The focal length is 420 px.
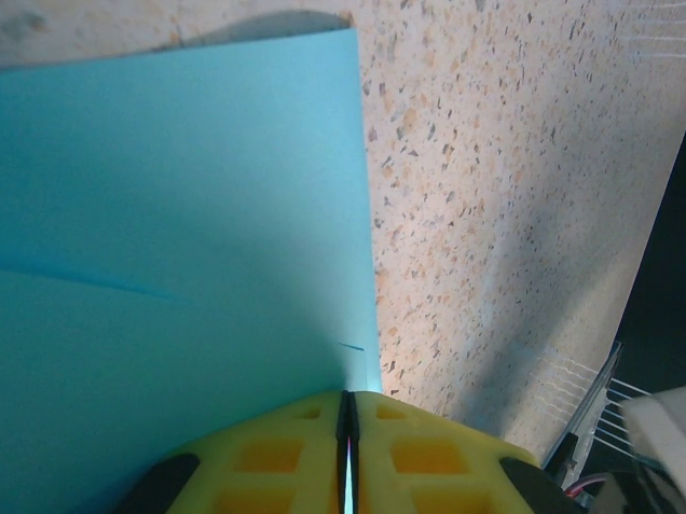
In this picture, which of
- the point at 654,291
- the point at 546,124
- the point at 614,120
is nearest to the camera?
the point at 546,124

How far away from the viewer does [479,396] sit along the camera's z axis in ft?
0.572

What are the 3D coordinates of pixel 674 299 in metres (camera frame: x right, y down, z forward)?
(0.422, 0.054, 0.530)

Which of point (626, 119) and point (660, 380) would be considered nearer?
point (626, 119)

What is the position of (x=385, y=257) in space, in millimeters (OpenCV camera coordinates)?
(9, 0, 94)

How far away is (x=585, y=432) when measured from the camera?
1.727 feet

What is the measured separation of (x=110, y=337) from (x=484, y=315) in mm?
128

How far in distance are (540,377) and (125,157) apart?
0.267m

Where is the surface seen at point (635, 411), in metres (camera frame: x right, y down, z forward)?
(0.091, 0.048, 0.129)

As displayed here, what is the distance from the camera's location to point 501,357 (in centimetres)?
18.1

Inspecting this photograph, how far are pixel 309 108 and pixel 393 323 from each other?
0.059 m

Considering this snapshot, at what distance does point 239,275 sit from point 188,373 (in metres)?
0.016

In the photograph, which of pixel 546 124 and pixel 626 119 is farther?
pixel 626 119

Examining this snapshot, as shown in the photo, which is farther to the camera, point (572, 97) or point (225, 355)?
point (572, 97)

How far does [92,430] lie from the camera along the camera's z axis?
0.054 m

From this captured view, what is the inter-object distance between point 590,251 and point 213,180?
0.851ft

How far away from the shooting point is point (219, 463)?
61mm

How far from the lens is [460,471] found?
6.0 centimetres

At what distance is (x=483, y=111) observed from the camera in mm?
106

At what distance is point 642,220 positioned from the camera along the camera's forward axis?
38.0cm

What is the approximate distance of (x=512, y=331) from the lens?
0.596 ft

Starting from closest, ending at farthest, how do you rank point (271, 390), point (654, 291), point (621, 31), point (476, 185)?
1. point (271, 390)
2. point (476, 185)
3. point (621, 31)
4. point (654, 291)

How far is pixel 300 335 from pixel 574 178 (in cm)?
16.0
